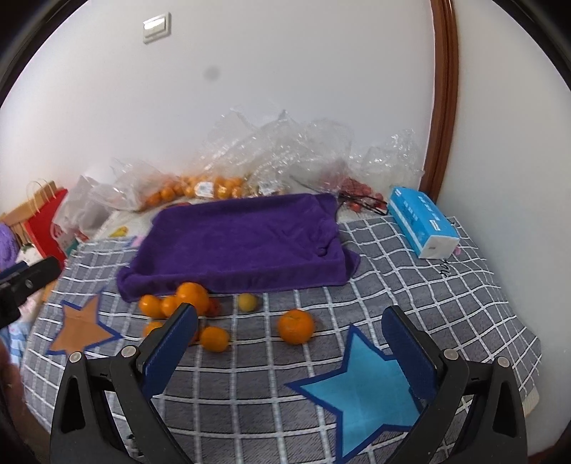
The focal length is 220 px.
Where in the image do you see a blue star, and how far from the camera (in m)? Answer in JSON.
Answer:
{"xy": [368, 393], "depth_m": 0.182}

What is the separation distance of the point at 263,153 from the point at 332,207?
0.204m

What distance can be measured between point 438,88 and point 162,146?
808 millimetres

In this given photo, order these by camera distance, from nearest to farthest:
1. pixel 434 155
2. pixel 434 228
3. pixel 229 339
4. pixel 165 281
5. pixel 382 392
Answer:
pixel 382 392, pixel 229 339, pixel 165 281, pixel 434 228, pixel 434 155

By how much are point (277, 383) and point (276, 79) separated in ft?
1.950

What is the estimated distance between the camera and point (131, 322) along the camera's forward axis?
240mm

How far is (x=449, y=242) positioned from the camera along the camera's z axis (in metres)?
0.309

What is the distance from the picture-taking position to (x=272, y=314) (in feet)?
0.889

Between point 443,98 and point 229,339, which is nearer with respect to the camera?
point 229,339

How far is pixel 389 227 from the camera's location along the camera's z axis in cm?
39.1

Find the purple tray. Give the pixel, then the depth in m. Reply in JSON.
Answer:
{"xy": [239, 239], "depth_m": 0.382}

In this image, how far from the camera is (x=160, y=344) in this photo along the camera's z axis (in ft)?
0.231

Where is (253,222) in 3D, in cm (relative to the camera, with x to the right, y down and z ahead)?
(-6.9, -4.0, 42.2)

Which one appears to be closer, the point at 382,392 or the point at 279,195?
the point at 382,392

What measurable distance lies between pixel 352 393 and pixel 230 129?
0.530 meters

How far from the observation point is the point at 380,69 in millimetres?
403

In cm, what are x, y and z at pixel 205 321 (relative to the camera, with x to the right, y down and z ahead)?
(-10.9, 10.1, 25.9)

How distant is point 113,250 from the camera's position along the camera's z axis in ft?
1.178

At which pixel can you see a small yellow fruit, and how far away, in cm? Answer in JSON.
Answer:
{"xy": [247, 302], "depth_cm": 26.7}

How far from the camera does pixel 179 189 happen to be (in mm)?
526
